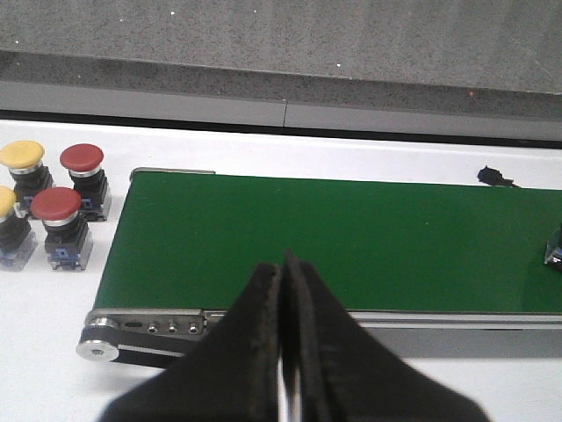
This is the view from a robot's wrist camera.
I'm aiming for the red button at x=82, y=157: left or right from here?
In the photo, the red button at x=82, y=157 is found to the left of the gripper.
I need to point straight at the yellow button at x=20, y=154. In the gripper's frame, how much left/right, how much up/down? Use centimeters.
To center the yellow button at x=20, y=154 on the tool axis, the gripper moves 23.7 cm to the left and 3.6 cm down.
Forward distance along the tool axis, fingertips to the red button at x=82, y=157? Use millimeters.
Counting only the direction the gripper points, the red button at x=82, y=157 is ahead of the jaw tips by 303 mm.
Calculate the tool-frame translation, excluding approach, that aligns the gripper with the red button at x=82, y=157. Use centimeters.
The in-plane displacement from the gripper axis to the red button at x=82, y=157 amounts to 18.3 cm to the left and 4.1 cm down.
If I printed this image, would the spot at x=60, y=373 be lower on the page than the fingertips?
Yes.
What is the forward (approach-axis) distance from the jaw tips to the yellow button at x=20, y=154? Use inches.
Along the gripper's pointing direction, the yellow button at x=20, y=154 lies ahead of the fingertips by 11.7 in.
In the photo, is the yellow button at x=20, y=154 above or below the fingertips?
The yellow button at x=20, y=154 appears above the fingertips in the photo.
